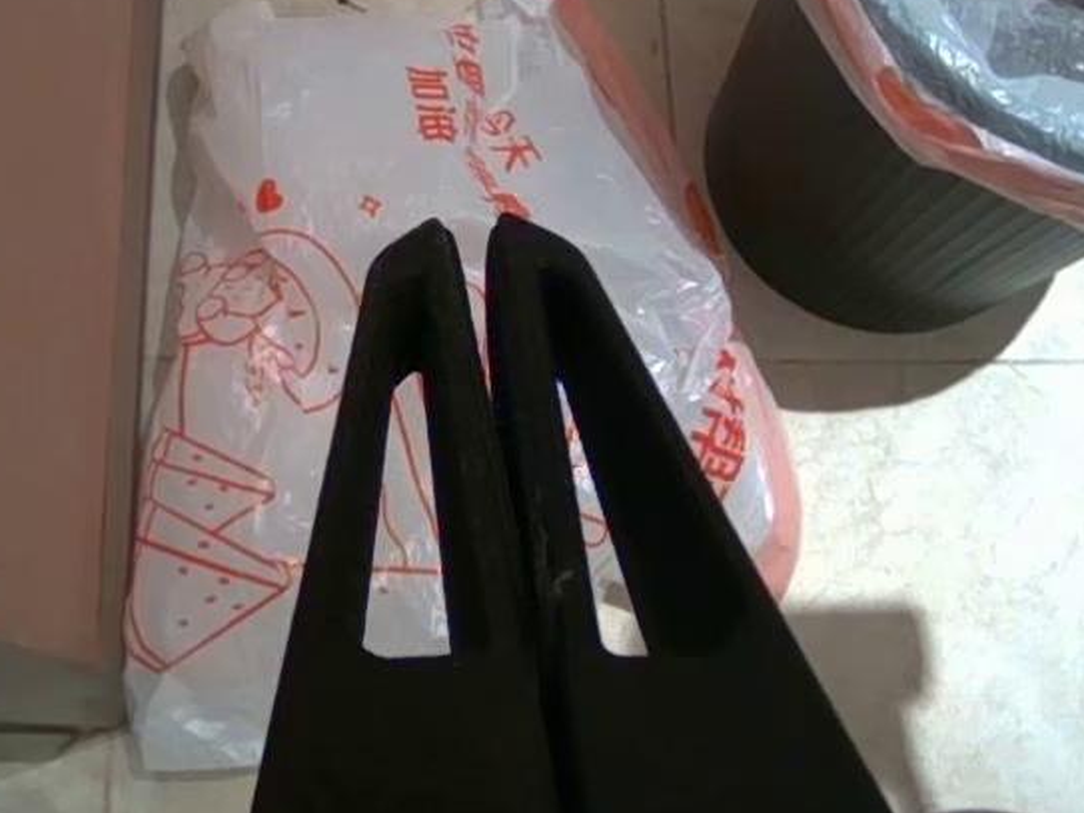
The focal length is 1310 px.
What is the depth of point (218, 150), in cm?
65.4
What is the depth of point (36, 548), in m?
0.499
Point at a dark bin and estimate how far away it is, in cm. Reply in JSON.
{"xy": [893, 248], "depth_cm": 61.7}
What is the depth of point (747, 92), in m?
0.660
